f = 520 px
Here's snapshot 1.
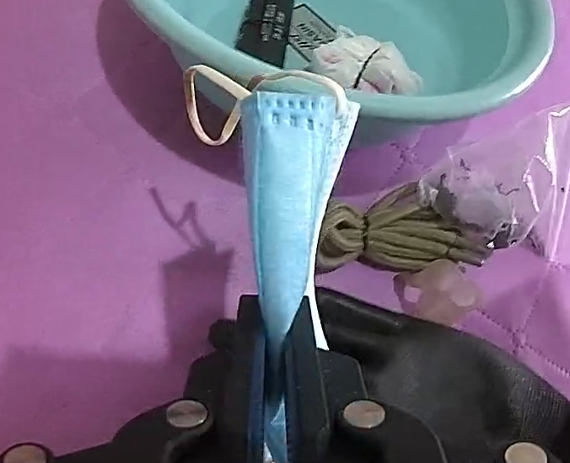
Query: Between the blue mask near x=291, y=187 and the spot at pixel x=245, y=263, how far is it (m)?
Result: 0.163
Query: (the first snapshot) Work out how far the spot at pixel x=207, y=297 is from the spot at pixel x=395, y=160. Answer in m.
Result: 0.145
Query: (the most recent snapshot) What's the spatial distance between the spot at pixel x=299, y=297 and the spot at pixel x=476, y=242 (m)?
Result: 0.194
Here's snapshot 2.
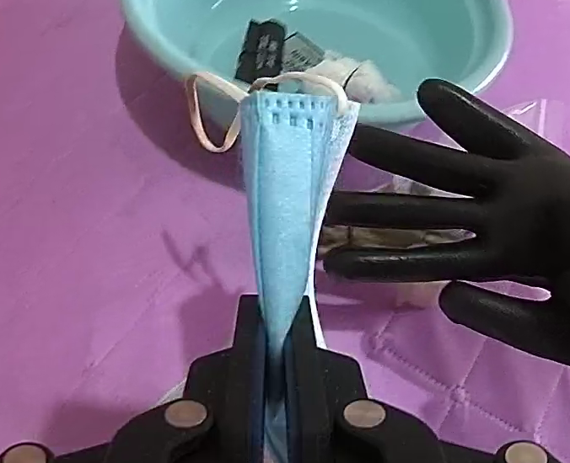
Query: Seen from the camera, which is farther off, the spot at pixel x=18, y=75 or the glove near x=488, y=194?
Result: spot at pixel x=18, y=75
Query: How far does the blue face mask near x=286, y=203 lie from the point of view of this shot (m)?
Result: 0.120
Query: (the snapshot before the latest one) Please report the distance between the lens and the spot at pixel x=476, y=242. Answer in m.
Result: 0.277
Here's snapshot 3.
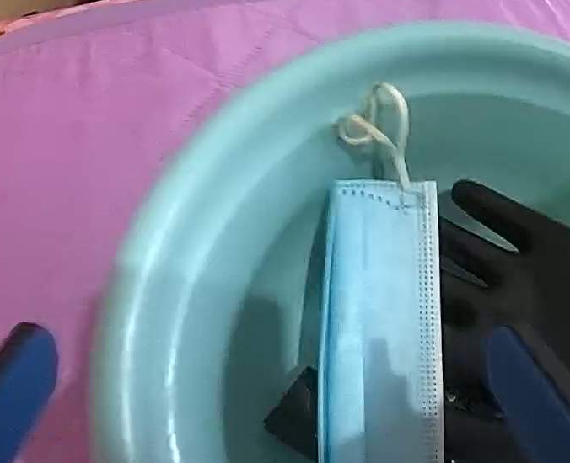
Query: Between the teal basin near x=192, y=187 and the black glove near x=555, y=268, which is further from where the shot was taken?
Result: black glove
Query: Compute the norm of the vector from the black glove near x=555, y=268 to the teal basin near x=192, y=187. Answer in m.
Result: 0.148
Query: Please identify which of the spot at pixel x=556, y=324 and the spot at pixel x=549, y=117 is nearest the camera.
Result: spot at pixel x=556, y=324
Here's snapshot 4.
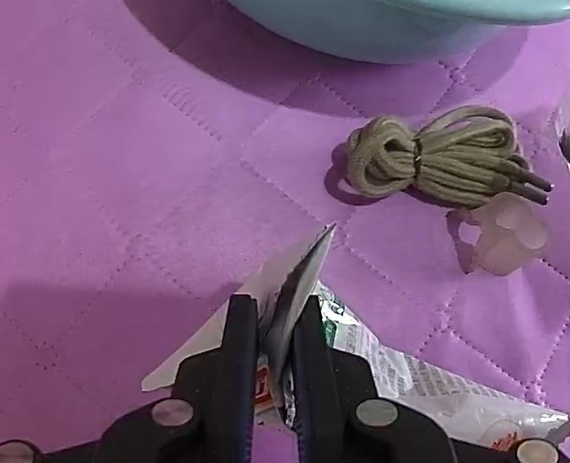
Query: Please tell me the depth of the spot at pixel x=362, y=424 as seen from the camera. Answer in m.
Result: 0.075
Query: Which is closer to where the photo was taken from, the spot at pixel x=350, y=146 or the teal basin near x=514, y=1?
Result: teal basin near x=514, y=1
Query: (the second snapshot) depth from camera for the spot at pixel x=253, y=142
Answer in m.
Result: 0.122
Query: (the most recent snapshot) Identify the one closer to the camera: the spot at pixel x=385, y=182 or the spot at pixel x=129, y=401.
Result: spot at pixel x=129, y=401
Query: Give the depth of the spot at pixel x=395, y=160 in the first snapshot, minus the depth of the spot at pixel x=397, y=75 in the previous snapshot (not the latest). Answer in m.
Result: 0.119
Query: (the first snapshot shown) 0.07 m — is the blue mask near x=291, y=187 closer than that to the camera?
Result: no
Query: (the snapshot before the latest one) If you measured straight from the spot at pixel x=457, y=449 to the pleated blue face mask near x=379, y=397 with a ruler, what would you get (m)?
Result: 0.039
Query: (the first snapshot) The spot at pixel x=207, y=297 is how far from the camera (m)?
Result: 0.262
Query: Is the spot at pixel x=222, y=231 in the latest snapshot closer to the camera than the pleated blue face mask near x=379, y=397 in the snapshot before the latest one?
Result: no
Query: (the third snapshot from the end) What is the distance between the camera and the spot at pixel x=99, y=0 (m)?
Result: 0.412
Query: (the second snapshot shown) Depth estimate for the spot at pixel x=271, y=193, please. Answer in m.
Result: 0.120
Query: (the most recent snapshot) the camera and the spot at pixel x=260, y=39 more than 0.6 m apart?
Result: no
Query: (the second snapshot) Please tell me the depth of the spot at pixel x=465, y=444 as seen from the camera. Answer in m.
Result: 0.277
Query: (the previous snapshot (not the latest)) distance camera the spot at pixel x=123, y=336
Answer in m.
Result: 0.144
